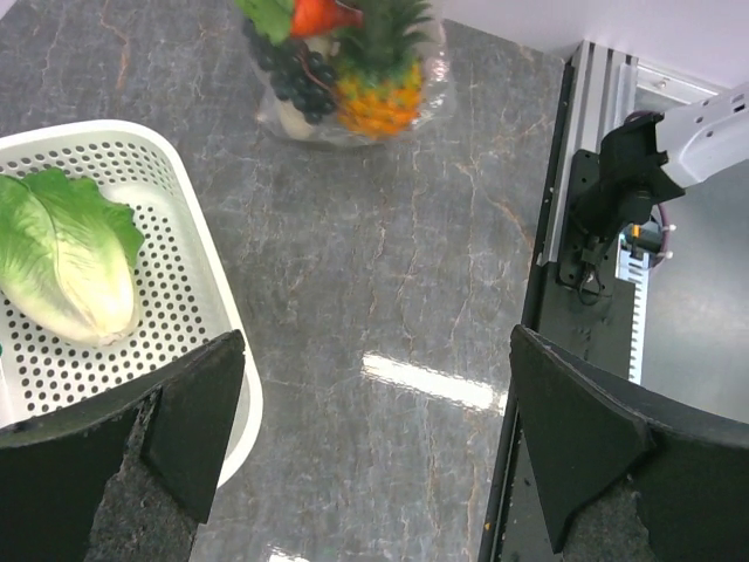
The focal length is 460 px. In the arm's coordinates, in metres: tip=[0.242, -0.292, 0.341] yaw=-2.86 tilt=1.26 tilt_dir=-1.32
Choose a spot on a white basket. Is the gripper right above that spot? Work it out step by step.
White basket: at (189, 307)
Spot straight below the gripper: (343, 422)
Offset right in the image ≈ -0.161 m
Offset up in the image ≈ 0.110 m
Image right, in the arm's axes = (cos(yaw), sin(yaw)) = (cos(-2.86), sin(-2.86)) = (-0.961, -0.278)
Image up, in the arm's axes = (-sin(yaw), cos(yaw)) = (0.278, -0.961)
Move = offset right · image right + offset up · image up = -0.161 · (-0.961, -0.278) + 0.110 · (0.278, -0.961) = (0.185, -0.061) m
Goal = tip + move = (0.242, -0.292) + (0.185, -0.061) = (0.427, -0.353) m
Length of the move = √(0.185² + (-0.061)²) = 0.195 m
Lined up (within 0.02 m)? 0.195 ≥ 0.02, so no
